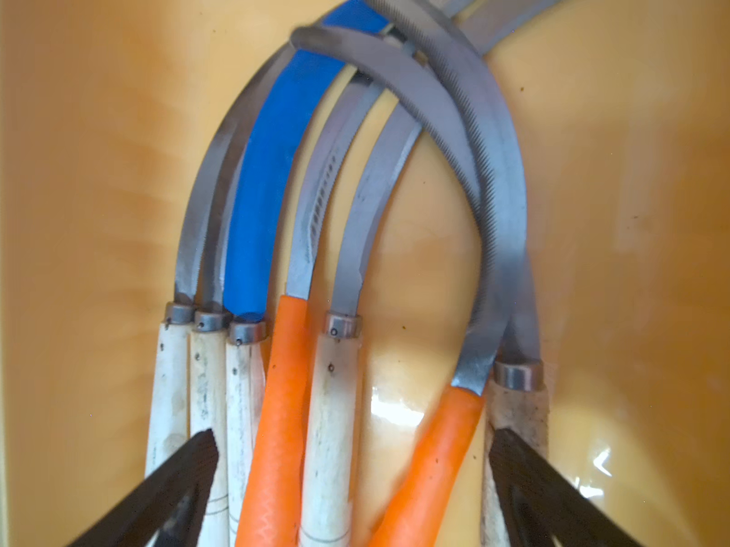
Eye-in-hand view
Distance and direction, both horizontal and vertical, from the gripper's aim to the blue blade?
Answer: Left by 2.6 cm, then up by 9.7 cm.
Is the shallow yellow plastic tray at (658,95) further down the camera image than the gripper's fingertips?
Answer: No.
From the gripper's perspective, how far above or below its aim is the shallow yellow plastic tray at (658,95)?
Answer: Up by 9.2 cm.
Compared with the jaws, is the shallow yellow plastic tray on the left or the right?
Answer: Right.
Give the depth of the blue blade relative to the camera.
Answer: 13.6 cm.
